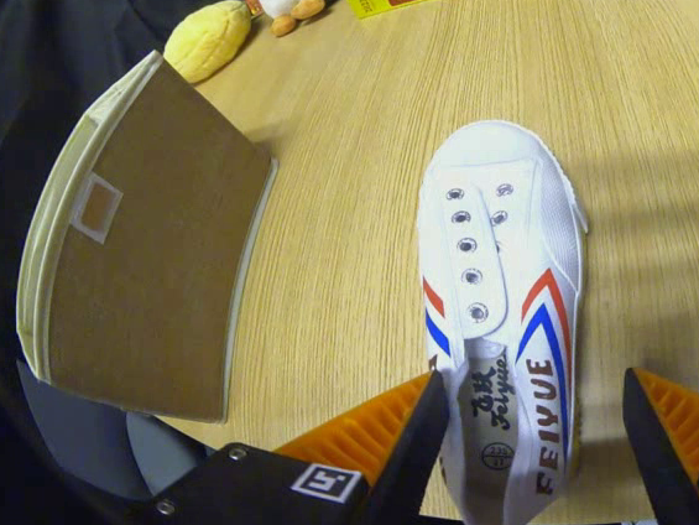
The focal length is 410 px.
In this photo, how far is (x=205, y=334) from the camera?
0.965 feet

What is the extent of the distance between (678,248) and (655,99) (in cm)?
13.5

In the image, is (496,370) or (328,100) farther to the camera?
(328,100)

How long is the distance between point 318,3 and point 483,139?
0.476 meters

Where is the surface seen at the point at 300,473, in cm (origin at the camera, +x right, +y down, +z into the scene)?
(-1.9, 5.8, 8.8)

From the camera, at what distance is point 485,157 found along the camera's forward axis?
0.194m

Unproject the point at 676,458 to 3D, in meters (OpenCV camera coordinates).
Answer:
(0.070, 0.061, 0.065)

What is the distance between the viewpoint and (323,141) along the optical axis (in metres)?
0.358

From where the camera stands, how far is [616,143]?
20.7cm

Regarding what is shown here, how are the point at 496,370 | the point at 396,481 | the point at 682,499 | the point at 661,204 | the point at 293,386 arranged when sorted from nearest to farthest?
1. the point at 682,499
2. the point at 396,481
3. the point at 496,370
4. the point at 661,204
5. the point at 293,386

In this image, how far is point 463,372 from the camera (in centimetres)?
15.5

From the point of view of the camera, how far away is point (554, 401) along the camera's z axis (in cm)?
13.9

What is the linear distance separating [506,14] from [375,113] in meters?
0.183

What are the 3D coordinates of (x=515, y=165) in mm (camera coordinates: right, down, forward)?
(81, -56, 184)

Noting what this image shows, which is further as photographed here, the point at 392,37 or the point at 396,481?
the point at 392,37

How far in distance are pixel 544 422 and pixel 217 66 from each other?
0.720 meters

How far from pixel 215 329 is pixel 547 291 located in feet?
0.803

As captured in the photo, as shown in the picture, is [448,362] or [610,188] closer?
[448,362]

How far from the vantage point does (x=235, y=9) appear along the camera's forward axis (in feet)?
1.881

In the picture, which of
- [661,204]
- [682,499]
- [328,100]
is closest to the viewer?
[682,499]

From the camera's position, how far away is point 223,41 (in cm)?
57.3

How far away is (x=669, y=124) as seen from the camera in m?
0.188

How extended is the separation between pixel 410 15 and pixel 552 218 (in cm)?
38.5
